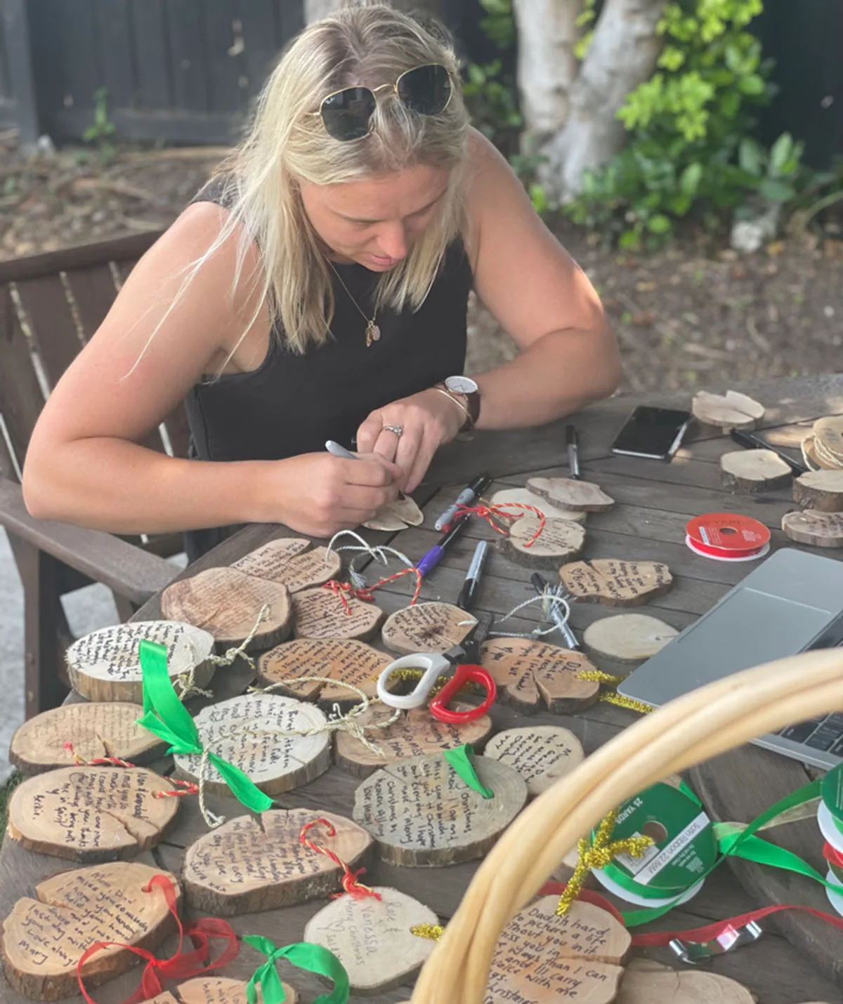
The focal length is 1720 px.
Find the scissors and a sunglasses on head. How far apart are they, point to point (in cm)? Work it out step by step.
Scissors: at (439, 667), depth ≈ 123.9 cm
Sunglasses on head: at (363, 100), depth ≈ 142.3 cm
Difference in the image plane ≈ 45.4 cm
Depth difference = 142.3 - 123.9 = 18.4 cm
Distance = √(difference in the image plane² + depth difference²) = √(45.4² + 18.4²) = 49.0 cm
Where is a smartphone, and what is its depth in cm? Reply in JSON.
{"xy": [652, 433], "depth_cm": 164.3}
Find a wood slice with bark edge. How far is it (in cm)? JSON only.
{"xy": [270, 861], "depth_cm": 109.3}
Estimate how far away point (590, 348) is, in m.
1.749
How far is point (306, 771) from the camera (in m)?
1.167
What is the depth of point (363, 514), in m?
1.477
